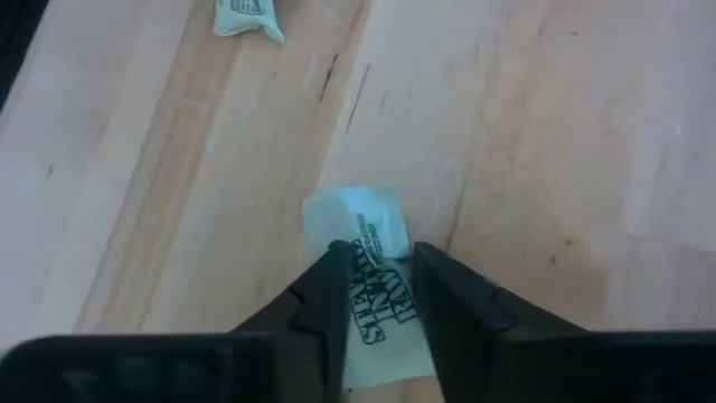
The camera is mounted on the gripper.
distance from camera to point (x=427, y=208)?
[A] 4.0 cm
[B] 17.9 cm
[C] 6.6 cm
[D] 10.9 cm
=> D
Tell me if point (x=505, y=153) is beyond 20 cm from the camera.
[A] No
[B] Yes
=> A
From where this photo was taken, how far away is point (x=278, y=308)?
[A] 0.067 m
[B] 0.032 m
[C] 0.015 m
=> A
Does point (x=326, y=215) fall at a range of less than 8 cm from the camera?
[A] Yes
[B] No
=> B
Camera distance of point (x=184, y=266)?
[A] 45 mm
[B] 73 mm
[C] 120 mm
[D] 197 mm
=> C
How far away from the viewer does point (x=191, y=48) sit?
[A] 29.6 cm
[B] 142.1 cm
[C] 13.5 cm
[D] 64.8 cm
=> C
